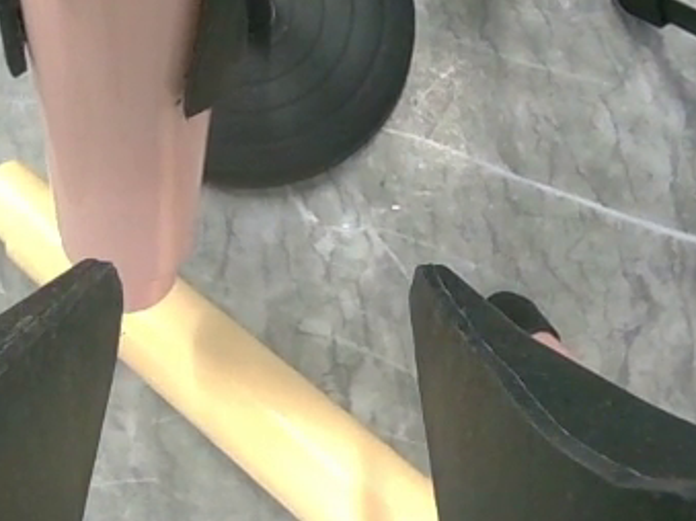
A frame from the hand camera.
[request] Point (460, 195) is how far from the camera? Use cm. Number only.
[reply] 31.0
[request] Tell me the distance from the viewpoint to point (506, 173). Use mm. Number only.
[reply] 310
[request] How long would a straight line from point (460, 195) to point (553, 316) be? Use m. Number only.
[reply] 0.051
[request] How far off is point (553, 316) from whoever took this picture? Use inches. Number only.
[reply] 12.0
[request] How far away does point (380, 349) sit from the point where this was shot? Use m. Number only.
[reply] 0.305
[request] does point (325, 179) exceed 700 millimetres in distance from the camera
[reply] No
